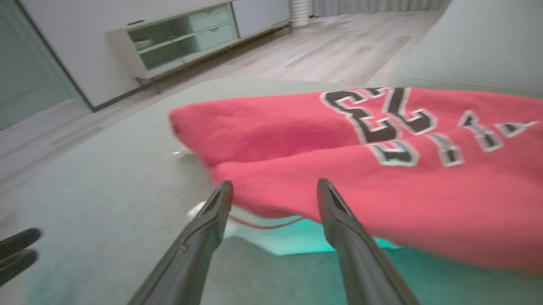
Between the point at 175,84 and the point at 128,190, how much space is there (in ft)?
6.276

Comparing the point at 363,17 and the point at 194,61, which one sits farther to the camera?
the point at 363,17

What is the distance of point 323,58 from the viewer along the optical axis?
64.80 inches

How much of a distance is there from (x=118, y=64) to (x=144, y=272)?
2.186 metres

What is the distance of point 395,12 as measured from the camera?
2617 mm

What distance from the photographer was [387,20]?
2.306 m

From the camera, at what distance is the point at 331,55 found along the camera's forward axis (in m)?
1.677

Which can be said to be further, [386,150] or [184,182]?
[184,182]

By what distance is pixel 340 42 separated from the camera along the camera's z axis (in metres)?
1.941

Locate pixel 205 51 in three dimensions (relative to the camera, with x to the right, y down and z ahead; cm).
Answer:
(-59.7, -107.7, 187.9)

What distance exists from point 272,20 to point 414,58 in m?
2.410

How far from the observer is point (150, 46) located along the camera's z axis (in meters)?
1.661

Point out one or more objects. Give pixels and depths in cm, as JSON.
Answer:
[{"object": "low cabinet", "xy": [183, 38], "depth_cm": 173.1}, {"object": "garment", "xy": [382, 169], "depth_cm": 13.6}]

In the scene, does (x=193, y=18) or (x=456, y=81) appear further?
(x=193, y=18)

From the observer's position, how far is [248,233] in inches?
6.10

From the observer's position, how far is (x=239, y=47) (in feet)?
8.273

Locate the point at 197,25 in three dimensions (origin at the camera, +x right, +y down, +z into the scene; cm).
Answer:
(-63.3, -123.3, 175.1)

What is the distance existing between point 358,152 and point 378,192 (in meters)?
0.030
